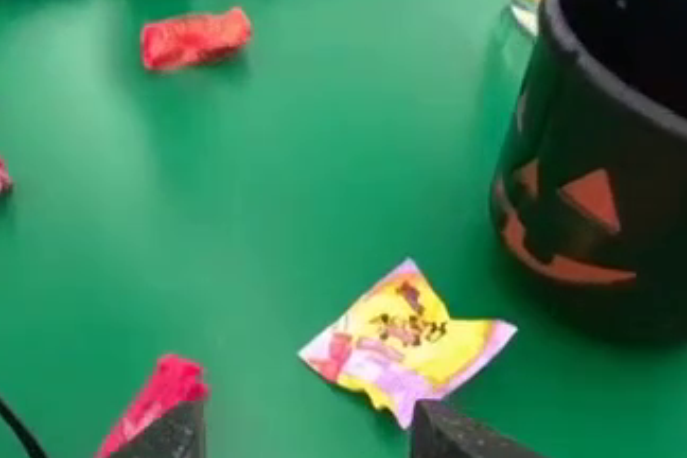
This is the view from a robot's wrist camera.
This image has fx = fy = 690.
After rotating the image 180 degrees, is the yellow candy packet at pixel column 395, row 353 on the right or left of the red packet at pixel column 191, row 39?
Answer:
Left.
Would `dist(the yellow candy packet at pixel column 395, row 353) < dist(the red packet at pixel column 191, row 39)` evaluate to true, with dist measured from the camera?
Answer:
Yes.
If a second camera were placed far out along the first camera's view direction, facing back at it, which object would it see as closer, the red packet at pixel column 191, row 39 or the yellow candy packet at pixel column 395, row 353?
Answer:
The red packet.
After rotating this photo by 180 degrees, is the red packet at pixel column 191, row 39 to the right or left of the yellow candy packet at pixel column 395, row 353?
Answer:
Right.
